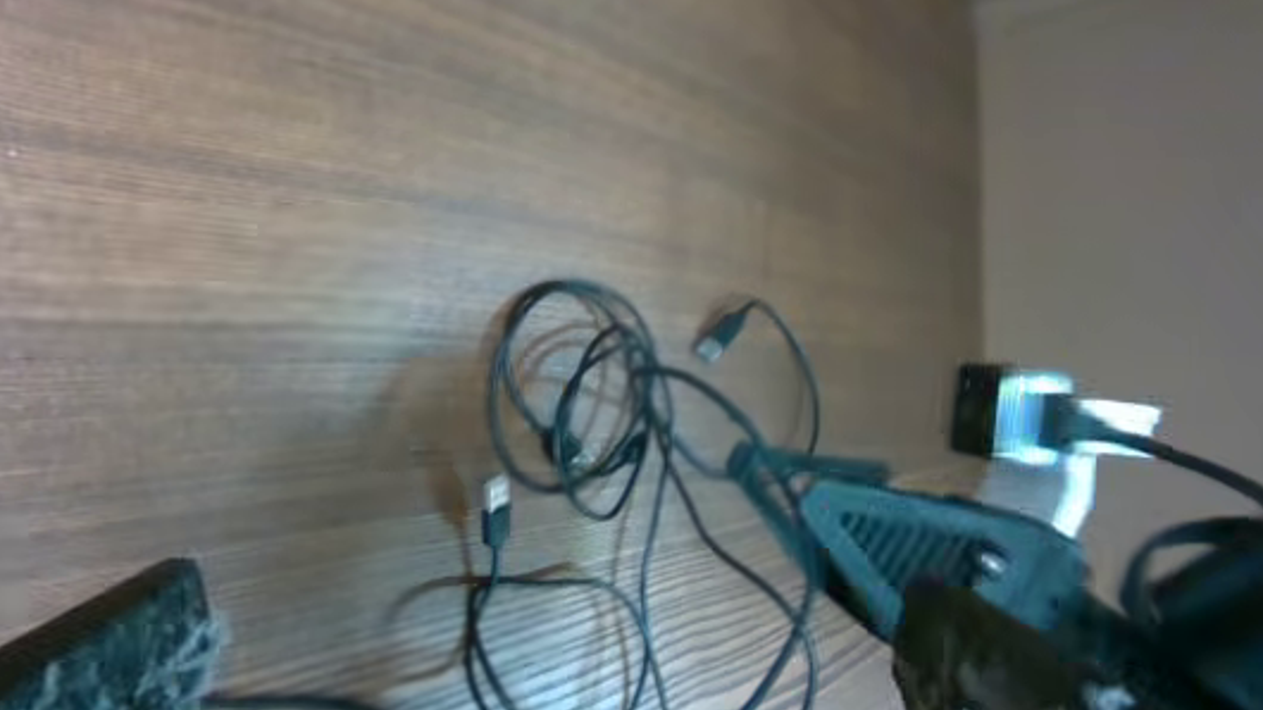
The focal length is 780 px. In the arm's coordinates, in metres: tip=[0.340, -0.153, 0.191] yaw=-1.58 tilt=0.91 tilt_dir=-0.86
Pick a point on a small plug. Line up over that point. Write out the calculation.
Small plug: at (718, 337)
Going straight down, the gripper lands at: (105, 474)
Error right in the picture: about 0.340 m
Error up in the picture: about 0.066 m
Picture right, in the arm's axes = (cos(yaw), sin(yaw)) = (cos(-1.58), sin(-1.58)) = (-0.009, -1.000)
Picture up, in the arm's axes = (-sin(yaw), cos(yaw)) = (1.000, -0.009)
Move = error right * picture right + error up * picture up = 0.340 * (-0.009, -1.000) + 0.066 * (1.000, -0.009) = (0.063, -0.341) m
New position = tip + move = (0.340, -0.153) + (0.063, -0.341) = (0.403, -0.494) m
Length of the move = sqrt(0.063^2 + (-0.341)^2) = 0.347 m
Already lined up (within 0.02 m)? 0.347 >= 0.02, so no
